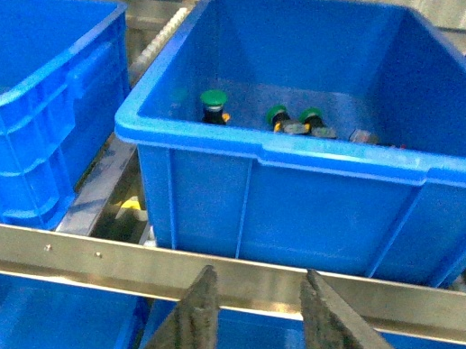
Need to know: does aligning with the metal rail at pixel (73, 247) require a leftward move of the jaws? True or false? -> True.
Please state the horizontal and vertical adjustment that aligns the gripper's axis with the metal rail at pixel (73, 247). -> Left by 160 mm and down by 151 mm.
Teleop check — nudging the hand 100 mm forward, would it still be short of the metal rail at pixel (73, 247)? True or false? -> True.
